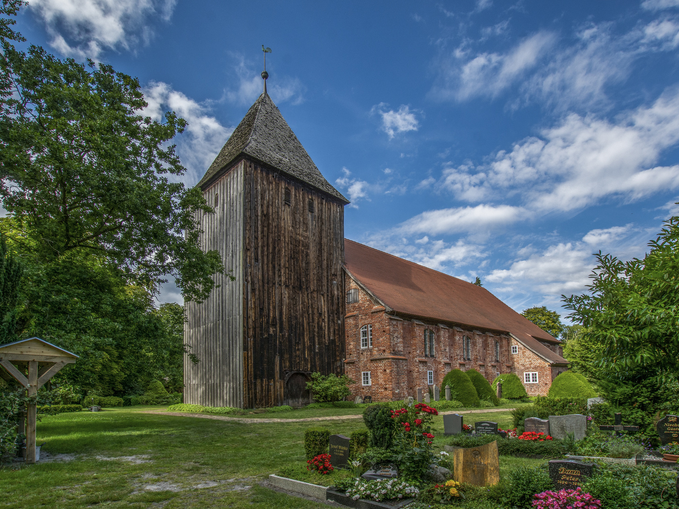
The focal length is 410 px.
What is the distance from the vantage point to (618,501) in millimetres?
4985

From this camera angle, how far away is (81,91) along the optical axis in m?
14.4

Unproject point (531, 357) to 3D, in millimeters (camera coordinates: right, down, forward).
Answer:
(14866, 8021, 31750)

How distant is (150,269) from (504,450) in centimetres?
1366

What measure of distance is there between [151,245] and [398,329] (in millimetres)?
13614

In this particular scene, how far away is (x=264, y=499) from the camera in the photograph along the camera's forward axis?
625cm

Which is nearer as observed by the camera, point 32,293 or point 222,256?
point 32,293

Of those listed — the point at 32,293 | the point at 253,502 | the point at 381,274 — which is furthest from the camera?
the point at 381,274

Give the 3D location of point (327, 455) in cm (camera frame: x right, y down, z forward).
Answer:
(-22, 374, 767)

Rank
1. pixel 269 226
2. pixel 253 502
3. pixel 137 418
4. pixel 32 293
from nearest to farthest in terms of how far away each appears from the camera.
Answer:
pixel 253 502 → pixel 32 293 → pixel 137 418 → pixel 269 226

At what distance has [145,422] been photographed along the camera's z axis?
54.0ft

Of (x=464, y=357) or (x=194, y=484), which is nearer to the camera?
(x=194, y=484)

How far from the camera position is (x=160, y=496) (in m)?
6.41

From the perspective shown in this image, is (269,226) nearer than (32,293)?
No

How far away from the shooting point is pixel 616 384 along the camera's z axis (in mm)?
10148

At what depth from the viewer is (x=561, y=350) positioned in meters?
42.3

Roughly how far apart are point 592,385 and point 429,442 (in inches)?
652

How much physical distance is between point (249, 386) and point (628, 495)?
52.4 ft

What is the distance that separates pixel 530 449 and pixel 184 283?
1319cm

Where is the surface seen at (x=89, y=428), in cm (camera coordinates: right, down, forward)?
(-860, 598, 1433)

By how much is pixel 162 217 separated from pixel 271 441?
30.4 feet

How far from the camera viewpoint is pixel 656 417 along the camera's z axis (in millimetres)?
9361

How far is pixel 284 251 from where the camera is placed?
2180 cm
